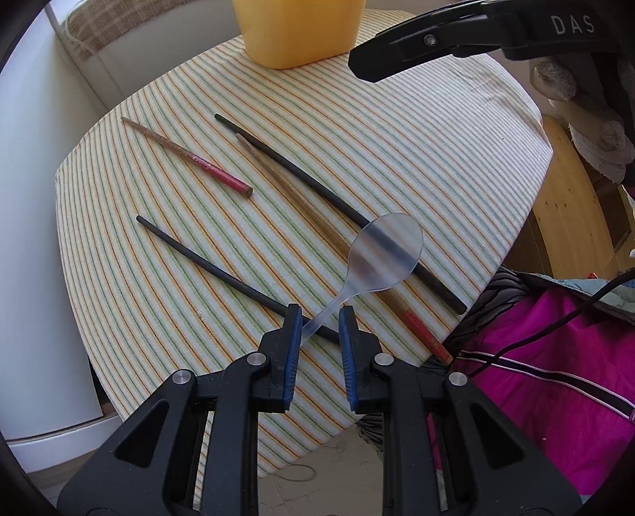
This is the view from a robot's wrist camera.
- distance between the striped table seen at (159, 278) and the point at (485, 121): 32.8 cm.
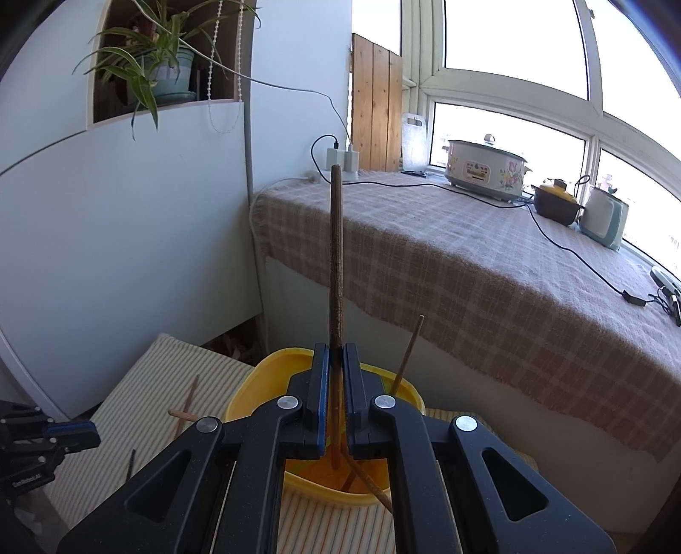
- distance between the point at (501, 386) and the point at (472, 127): 93.0 cm.
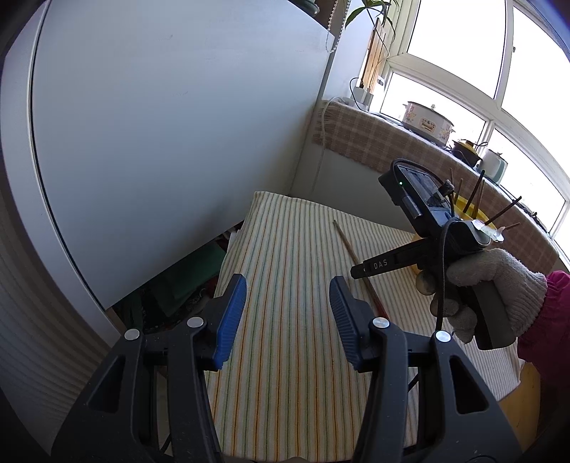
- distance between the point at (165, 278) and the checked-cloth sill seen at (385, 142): 67.9 cm.
